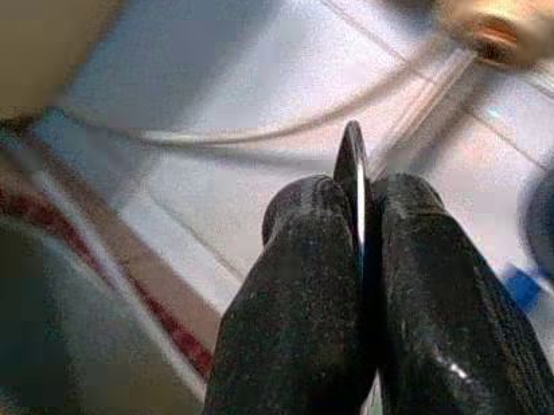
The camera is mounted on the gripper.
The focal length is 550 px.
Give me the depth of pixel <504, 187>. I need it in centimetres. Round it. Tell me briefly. Pixel <504, 187> lies at roughly 43 centimetres from the camera.
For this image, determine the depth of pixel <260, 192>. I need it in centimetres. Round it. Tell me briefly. Measured from the camera, pixel <260, 192> is 48 centimetres away.
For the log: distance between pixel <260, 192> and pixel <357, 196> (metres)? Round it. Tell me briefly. The real-world distance between pixel <260, 192> and pixel <357, 196> is approximately 0.39 metres.
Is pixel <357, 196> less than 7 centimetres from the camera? no
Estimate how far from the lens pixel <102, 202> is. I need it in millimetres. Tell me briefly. The depth of pixel <102, 202> is 502 millimetres.
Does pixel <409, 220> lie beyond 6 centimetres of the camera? yes
